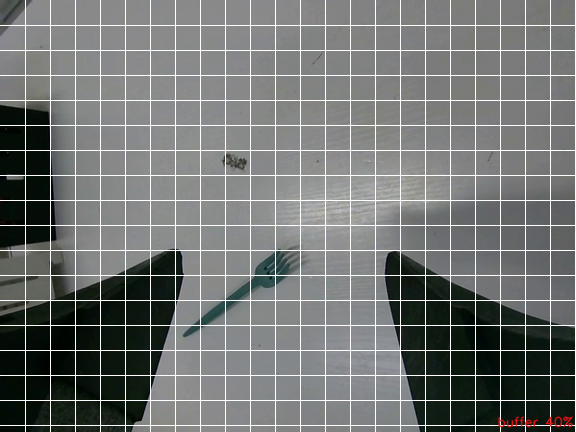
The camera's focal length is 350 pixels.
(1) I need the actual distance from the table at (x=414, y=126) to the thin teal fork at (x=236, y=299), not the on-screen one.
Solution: About 21.3 centimeters.
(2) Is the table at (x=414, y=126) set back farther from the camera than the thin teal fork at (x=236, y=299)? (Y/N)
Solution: N.
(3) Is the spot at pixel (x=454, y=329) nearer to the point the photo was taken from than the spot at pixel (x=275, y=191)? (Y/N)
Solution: Y.
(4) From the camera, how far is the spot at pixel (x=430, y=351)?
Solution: About 9.9 centimeters.
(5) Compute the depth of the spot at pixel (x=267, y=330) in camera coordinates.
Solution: About 31.5 centimeters.
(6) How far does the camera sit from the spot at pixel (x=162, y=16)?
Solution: About 35.7 centimeters.
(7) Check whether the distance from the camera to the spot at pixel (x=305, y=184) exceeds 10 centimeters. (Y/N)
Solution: Y.
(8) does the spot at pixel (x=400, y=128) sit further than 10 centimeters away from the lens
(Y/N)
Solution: Y.
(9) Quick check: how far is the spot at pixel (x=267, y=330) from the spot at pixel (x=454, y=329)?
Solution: About 25.2 centimeters.
